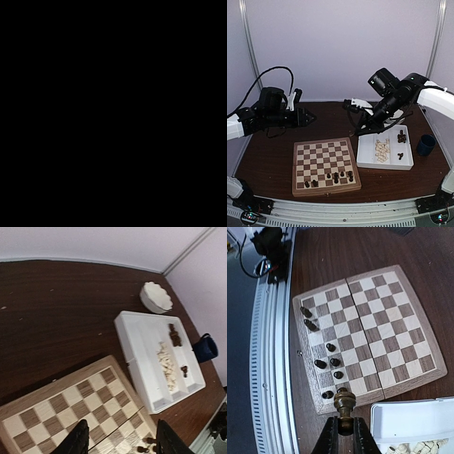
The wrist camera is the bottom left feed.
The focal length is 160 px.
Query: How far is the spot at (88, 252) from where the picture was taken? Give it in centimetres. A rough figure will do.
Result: 52 cm
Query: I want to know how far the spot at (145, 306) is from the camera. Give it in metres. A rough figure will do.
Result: 0.56 m
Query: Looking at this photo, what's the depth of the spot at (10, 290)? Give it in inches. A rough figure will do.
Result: 13 in
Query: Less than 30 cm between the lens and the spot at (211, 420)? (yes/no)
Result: no
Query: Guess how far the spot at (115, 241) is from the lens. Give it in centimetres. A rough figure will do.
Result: 51 cm
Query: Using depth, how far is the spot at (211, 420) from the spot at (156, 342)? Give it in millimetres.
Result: 376 mm
